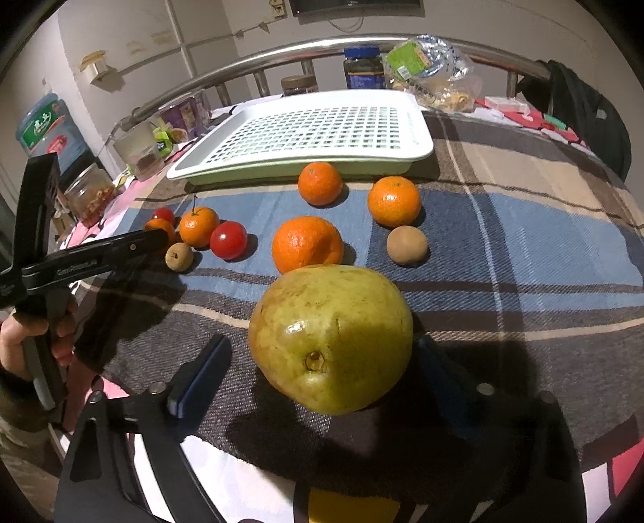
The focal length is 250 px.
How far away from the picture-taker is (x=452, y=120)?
29.9 cm

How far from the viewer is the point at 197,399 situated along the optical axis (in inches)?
2.78

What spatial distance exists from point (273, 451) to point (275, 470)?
11mm

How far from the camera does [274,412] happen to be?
11.7 cm

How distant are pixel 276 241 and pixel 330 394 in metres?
0.10

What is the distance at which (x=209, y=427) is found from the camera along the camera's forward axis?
0.11 meters

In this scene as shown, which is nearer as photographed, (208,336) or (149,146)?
(208,336)

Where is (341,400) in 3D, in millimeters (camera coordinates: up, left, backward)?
(-43, -7, -72)

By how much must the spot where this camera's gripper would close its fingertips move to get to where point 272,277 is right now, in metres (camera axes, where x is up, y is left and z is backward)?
(0.030, 0.035, -0.046)

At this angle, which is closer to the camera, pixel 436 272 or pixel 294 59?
pixel 436 272

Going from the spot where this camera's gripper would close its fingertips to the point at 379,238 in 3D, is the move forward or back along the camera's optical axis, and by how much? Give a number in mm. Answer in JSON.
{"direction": "forward", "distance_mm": 49}

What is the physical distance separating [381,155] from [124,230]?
344 mm

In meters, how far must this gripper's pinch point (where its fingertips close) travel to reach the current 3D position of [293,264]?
0.04

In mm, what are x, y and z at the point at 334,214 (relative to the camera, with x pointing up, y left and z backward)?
(45, -12, -203)

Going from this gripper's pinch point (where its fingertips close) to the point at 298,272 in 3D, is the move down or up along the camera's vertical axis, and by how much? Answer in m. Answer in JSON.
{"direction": "up", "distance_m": 0.035}

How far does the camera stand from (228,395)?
12.6 cm

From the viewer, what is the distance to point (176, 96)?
1.890 ft

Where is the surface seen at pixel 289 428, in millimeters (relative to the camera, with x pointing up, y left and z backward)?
(-85, 16, -111)

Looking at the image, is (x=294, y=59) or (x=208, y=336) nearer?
(x=208, y=336)

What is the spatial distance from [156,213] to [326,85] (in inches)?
63.99

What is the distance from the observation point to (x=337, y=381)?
0.234ft

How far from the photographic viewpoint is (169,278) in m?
0.20

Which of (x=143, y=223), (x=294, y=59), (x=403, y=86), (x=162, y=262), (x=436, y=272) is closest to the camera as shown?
(x=436, y=272)

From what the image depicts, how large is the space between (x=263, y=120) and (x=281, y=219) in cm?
29.0

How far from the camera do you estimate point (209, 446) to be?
108mm

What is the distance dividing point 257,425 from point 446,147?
32.7cm

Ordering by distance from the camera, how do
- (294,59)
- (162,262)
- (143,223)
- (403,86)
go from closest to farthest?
(162,262), (143,223), (403,86), (294,59)
